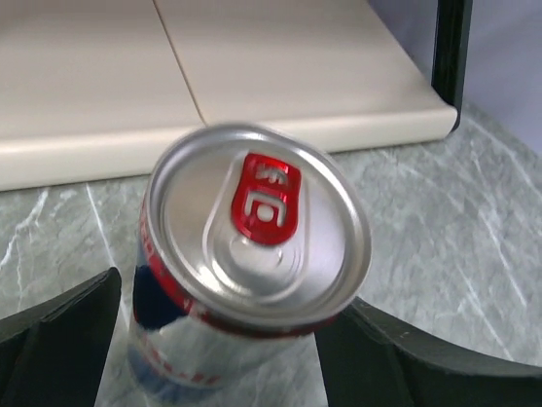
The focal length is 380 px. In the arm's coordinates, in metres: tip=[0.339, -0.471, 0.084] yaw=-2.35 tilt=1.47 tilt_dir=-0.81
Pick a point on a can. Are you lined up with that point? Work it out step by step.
Can: pixel (255, 243)
Spot straight below the gripper: (214, 281)
Offset right in the image ≈ -0.007 m, ignoring height (the point only appears right of the landing spot because of the viewpoint)
Offset up in the image ≈ -0.025 m, ignoring height (the point only appears above the landing spot because of the viewpoint)
Image right, in the arm's axes = (cos(yaw), sin(yaw)) = (cos(-2.35), sin(-2.35)) = (-0.703, -0.711)
Image up, in the arm's axes = (-sin(yaw), cos(yaw)) = (0.711, -0.703)
Move = offset right · image right + offset up · image up = -0.007 · (-0.703, -0.711) + (-0.025) · (0.711, -0.703) = (-0.013, 0.023) m
New position = tip + move = (0.339, -0.471) + (-0.013, 0.023) = (0.326, -0.448) m
Length of the move = √((-0.013)² + 0.023²) = 0.026 m
Lined up (within 0.02 m)? 0.026 ≥ 0.02, so no
